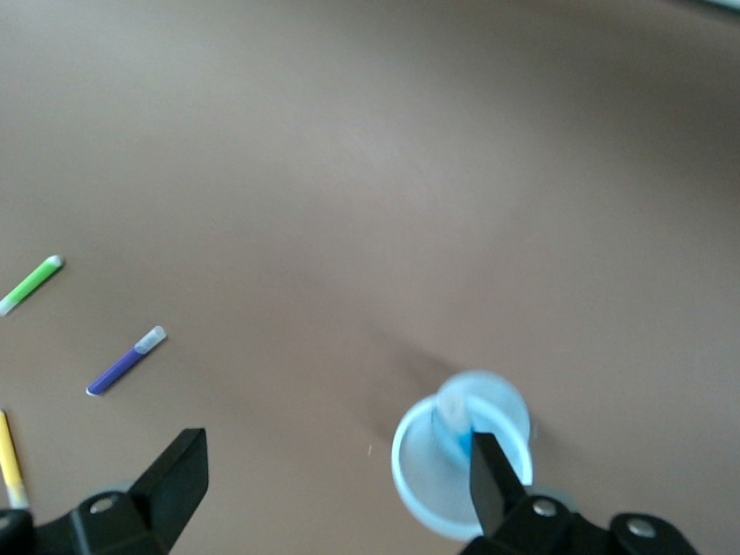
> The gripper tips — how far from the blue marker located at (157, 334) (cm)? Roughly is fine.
39 centimetres
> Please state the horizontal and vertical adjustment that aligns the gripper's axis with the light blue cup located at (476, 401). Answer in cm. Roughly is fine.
8 centimetres to the right / 3 centimetres down
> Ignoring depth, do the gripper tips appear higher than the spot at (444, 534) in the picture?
yes
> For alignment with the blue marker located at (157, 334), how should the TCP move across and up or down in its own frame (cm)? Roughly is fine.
22 centimetres to the left / 4 centimetres down
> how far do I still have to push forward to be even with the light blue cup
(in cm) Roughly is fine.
12 centimetres
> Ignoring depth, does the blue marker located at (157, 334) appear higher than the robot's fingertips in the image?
yes
